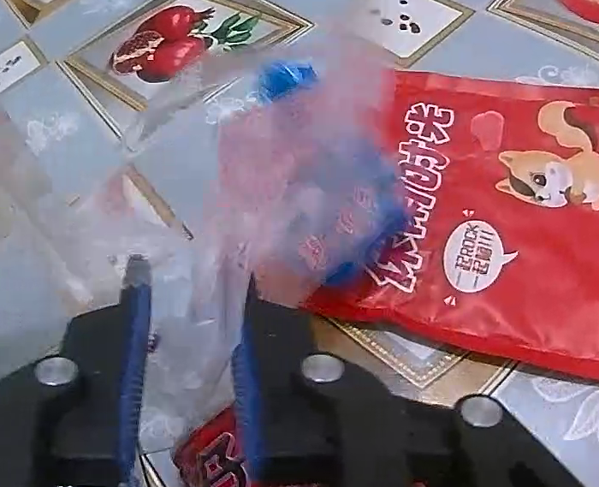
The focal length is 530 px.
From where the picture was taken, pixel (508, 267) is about twenty centimetres away.
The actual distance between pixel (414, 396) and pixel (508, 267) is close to six centimetres.
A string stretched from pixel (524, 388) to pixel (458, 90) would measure fifteen centimetres.
